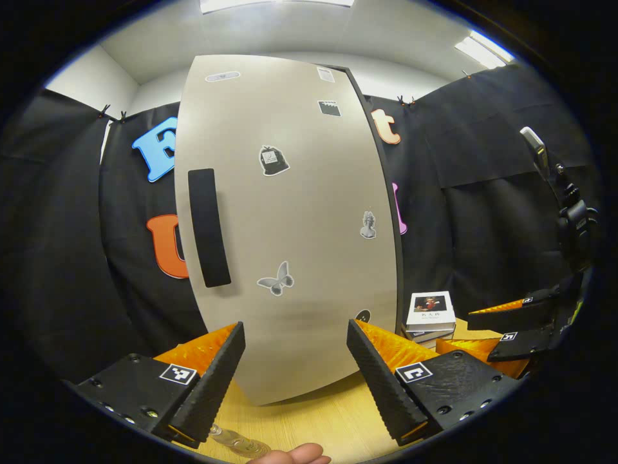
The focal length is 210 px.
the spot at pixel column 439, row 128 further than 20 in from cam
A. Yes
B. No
A
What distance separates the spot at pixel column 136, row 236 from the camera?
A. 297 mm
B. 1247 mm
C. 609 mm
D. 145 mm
C
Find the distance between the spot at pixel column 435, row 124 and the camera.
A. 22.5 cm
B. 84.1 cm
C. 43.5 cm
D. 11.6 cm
B
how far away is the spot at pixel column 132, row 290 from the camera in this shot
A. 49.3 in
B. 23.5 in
B
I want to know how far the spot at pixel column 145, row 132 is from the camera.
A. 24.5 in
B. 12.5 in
A
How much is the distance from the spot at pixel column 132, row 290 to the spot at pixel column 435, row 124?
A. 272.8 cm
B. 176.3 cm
B
